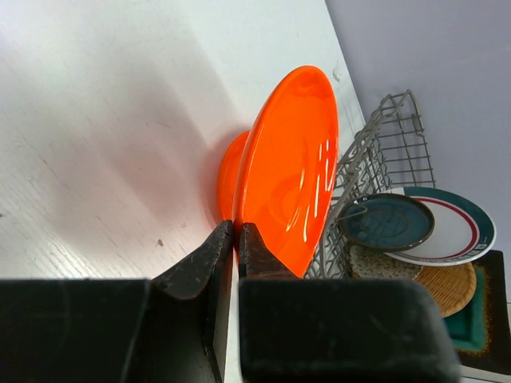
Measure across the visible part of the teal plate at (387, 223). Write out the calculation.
True size ≈ 14.0 cm
Edges: (337, 223), (434, 223)
Size in the image = 434 − 337 = 97 px
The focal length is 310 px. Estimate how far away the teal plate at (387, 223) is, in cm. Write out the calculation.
Depth = focal length × true size ÷ size in the image = 310 × 14.0 ÷ 97 = 44.7 cm
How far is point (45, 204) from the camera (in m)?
0.216
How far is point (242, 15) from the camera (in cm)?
37.6
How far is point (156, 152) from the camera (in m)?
0.282
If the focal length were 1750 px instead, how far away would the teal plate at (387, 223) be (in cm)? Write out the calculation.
Depth = focal length × true size ÷ size in the image = 1750 × 14.0 ÷ 97 = 252.6 cm
